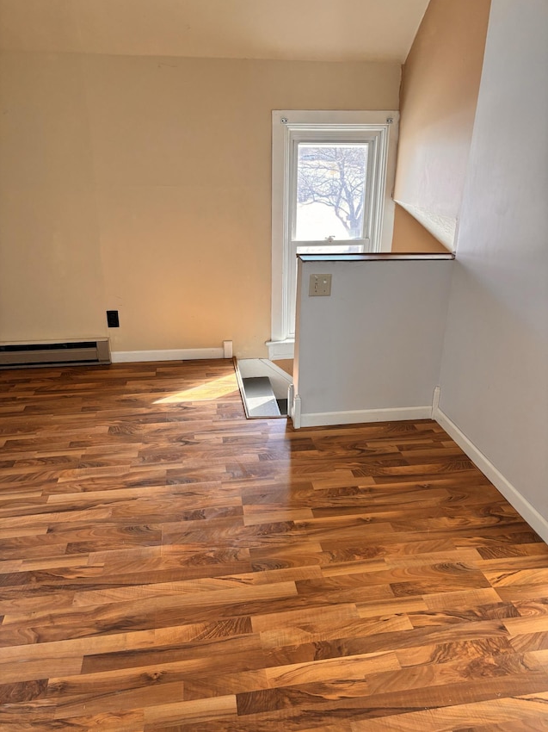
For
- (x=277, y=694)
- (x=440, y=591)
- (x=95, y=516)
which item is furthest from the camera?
(x=95, y=516)

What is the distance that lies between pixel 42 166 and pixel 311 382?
226 centimetres

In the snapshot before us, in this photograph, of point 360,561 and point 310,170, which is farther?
point 310,170

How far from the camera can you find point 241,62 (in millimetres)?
3399

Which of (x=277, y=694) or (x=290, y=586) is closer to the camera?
(x=277, y=694)

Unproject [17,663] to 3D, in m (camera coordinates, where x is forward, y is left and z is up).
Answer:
(1.61, 0.77, -0.90)

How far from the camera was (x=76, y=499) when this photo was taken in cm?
237

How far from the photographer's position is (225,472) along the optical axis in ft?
8.45

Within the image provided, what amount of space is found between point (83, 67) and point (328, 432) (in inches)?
106

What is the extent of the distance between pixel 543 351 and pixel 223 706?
5.56 feet

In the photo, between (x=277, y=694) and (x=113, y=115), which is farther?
(x=113, y=115)

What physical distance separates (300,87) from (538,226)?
2074 mm

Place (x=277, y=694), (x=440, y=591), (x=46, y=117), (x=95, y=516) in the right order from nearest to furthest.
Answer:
(x=277, y=694) < (x=440, y=591) < (x=95, y=516) < (x=46, y=117)

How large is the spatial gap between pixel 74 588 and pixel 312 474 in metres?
1.15

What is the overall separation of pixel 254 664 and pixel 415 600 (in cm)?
61

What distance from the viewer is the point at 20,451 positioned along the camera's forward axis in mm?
2734

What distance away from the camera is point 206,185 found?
11.9 feet

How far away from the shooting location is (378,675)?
5.24 ft

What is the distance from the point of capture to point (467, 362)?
274 centimetres

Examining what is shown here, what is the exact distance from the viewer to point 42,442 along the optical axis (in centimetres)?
283

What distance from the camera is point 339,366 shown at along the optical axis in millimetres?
2938

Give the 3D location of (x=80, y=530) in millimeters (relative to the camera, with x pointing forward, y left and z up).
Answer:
(2180, 790, -672)

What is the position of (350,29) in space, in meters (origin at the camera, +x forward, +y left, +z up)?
(3.21, -0.46, 2.02)
